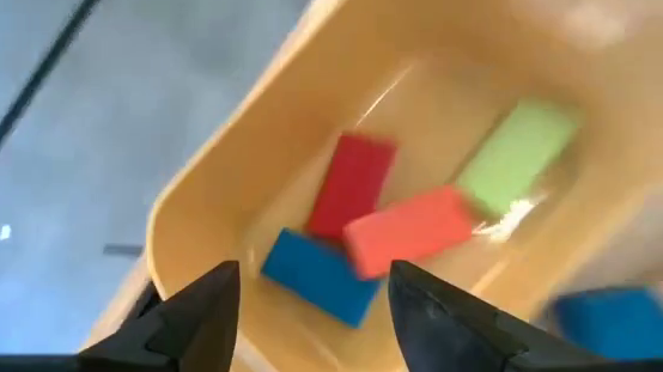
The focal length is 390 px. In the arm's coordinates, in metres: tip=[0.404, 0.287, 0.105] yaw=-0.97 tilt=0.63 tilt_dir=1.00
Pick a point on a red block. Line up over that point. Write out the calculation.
Red block: at (352, 183)
Where the gripper would land: (352, 289)
Offset right in the picture ≈ 0.002 m
Offset up in the picture ≈ 0.054 m
Picture right, in the arm's axes = (cos(yaw), sin(yaw)) = (cos(-0.97), sin(-0.97)) = (0.565, -0.825)
Picture up, in the arm's axes = (-sin(yaw), cos(yaw)) = (0.825, 0.565)
Move = offset right × picture right + offset up × picture up = 0.002 × (0.565, -0.825) + 0.054 × (0.825, 0.565) = (0.046, 0.029) m
Target = tip + move = (0.404, 0.287) + (0.046, 0.029) = (0.450, 0.316) m
Length of the move = √(0.046² + 0.029²) = 0.054 m
Lined up already (within 0.02 m)? 0.054 ≥ 0.02, so no
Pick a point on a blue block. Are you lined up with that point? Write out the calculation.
Blue block: at (318, 275)
Where the gripper would land: (352, 289)
Offset right in the picture ≈ -0.018 m
Offset up in the picture ≈ 0.007 m
Picture right, in the arm's axes = (cos(yaw), sin(yaw)) = (cos(-0.97), sin(-0.97)) = (0.565, -0.825)
Picture up, in the arm's axes = (-sin(yaw), cos(yaw)) = (0.825, 0.565)
Move = offset right × picture right + offset up × picture up = -0.018 × (0.565, -0.825) + 0.007 × (0.825, 0.565) = (-0.004, 0.019) m
Target = tip + move = (0.404, 0.287) + (-0.004, 0.019) = (0.400, 0.306) m
Length of the move = √((-0.004)² + 0.019²) = 0.019 m
Lined up (within 0.02 m)? 0.019 < 0.02, so yes
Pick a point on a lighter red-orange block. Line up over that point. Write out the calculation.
Lighter red-orange block: at (412, 229)
Where the gripper would land: (352, 289)
Offset right in the picture ≈ 0.030 m
Offset up in the picture ≈ 0.028 m
Picture right, in the arm's axes = (cos(yaw), sin(yaw)) = (cos(-0.97), sin(-0.97)) = (0.565, -0.825)
Picture up, in the arm's axes = (-sin(yaw), cos(yaw)) = (0.825, 0.565)
Move = offset right × picture right + offset up × picture up = 0.030 × (0.565, -0.825) + 0.028 × (0.825, 0.565) = (0.040, -0.009) m
Target = tip + move = (0.404, 0.287) + (0.040, -0.009) = (0.444, 0.278) m
Length of the move = √(0.040² + (-0.009)²) = 0.041 m
Lined up already (within 0.02 m)? 0.041 ≥ 0.02, so no
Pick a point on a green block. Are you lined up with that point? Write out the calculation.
Green block: at (517, 154)
Where the gripper would land: (352, 289)
Offset right in the picture ≈ 0.082 m
Offset up in the picture ≈ 0.064 m
Picture right, in the arm's axes = (cos(yaw), sin(yaw)) = (cos(-0.97), sin(-0.97)) = (0.565, -0.825)
Picture up, in the arm's axes = (-sin(yaw), cos(yaw)) = (0.825, 0.565)
Move = offset right × picture right + offset up × picture up = 0.082 × (0.565, -0.825) + 0.064 × (0.825, 0.565) = (0.099, -0.031) m
Target = tip + move = (0.404, 0.287) + (0.099, -0.031) = (0.503, 0.256) m
Length of the move = √(0.099² + (-0.031)²) = 0.104 m
Lined up (within 0.02 m)? 0.104 ≥ 0.02, so no
